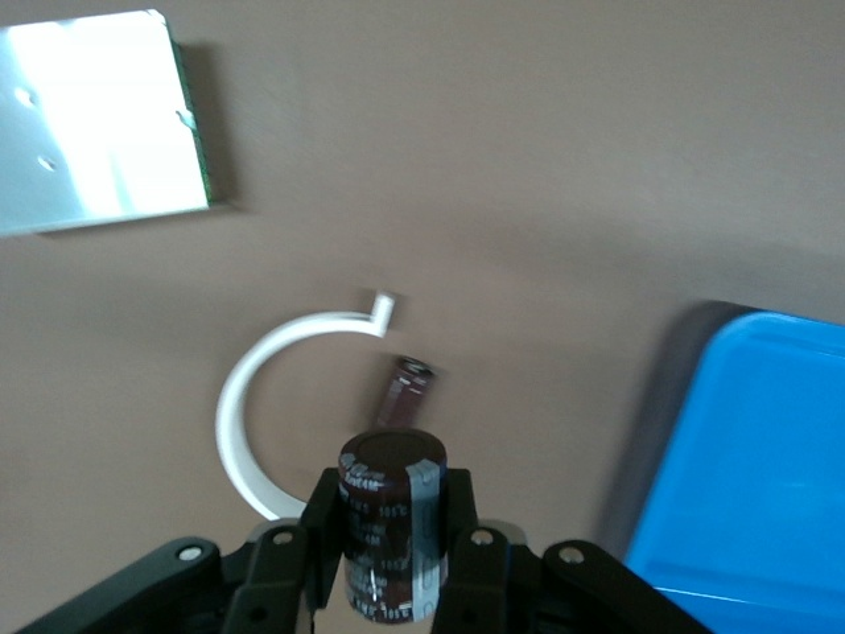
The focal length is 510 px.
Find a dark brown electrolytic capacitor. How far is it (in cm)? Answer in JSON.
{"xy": [391, 468], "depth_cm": 13.5}
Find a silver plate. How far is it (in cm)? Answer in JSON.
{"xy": [98, 131], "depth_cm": 27.1}
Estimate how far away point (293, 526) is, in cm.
12.2
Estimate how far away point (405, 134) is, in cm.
31.4
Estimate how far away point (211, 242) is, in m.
0.33
